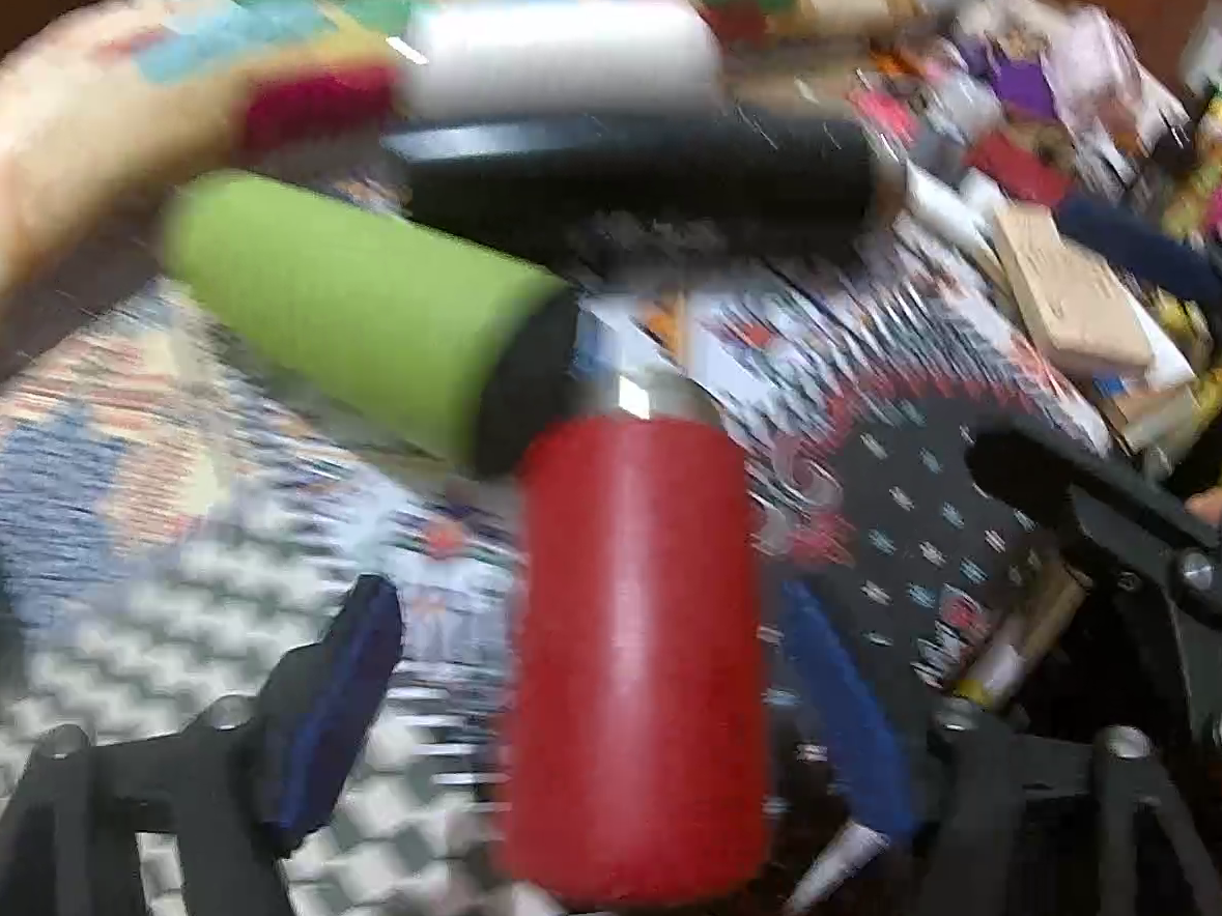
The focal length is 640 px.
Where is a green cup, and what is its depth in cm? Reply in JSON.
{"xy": [367, 311], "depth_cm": 17.1}
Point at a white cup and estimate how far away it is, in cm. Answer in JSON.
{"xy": [564, 53], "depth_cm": 23.6}
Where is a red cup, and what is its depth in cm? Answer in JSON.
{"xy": [636, 664], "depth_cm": 10.8}
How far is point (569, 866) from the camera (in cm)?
8.9
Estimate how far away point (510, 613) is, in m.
0.18
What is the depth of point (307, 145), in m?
0.44
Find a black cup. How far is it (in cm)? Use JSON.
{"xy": [648, 176], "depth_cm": 21.9}
